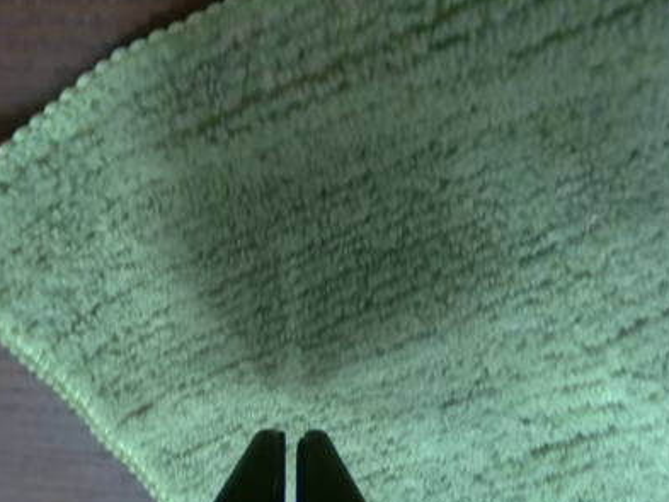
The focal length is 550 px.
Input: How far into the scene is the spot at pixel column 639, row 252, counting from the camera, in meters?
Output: 0.097 m
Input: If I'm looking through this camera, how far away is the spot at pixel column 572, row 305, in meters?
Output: 0.100 m
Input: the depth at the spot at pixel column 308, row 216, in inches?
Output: 3.6 in
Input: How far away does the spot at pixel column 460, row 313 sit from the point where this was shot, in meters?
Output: 0.099 m
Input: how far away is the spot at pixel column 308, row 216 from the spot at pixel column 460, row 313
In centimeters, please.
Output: 3.2 cm
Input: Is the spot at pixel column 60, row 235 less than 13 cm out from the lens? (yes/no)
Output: Yes
